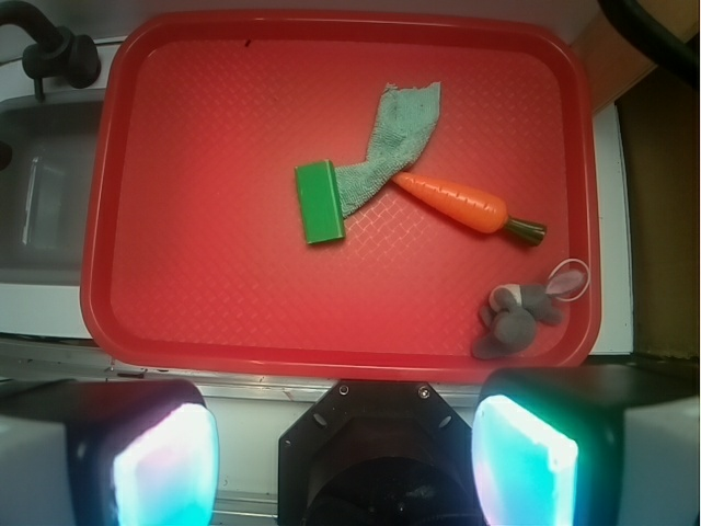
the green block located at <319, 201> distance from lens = 30 cm
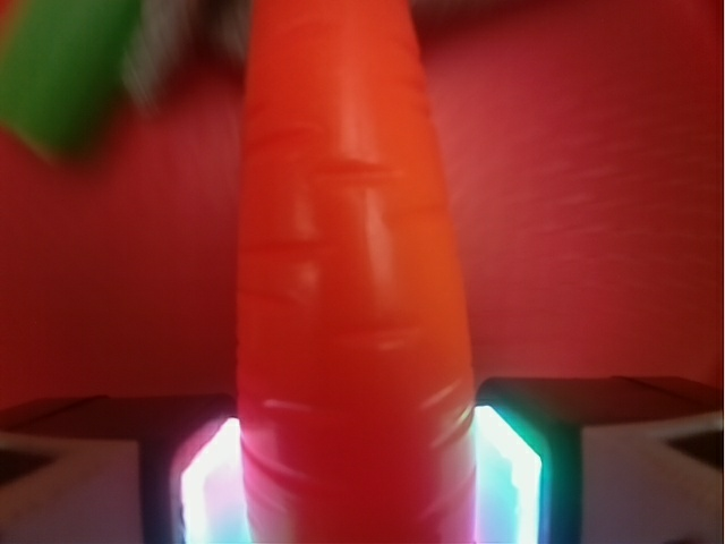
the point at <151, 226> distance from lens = 11 cm
